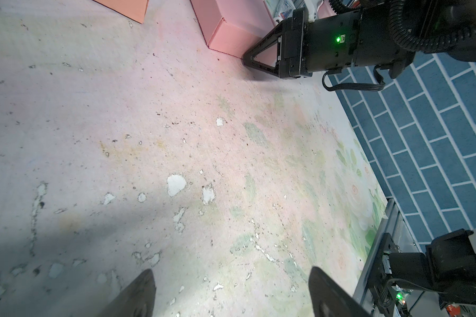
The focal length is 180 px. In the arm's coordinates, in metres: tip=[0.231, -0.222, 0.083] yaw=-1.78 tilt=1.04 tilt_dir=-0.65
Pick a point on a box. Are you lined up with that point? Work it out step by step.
Box: pixel (236, 22)
Going straight down, the gripper lands at: (175, 271)
Offset right in the image ~ 0.033 m
Offset up in the image ~ 0.293 m
Image right, in the arm's axes = (cos(yaw), sin(yaw)) = (cos(-1.78), sin(-1.78)) = (-0.208, -0.978)
Image up, in the arm's axes = (-sin(yaw), cos(yaw)) = (0.978, -0.208)
Move = offset right * image right + offset up * image up = 0.033 * (-0.208, -0.978) + 0.293 * (0.978, -0.208) = (0.280, -0.093) m
Goal = tip + move = (0.231, -0.222) + (0.280, -0.093) = (0.511, -0.315) m
Distance to move = sqrt(0.280**2 + (-0.093)**2) = 0.295 m
Lined up (within 0.02 m)? 0.295 >= 0.02, so no
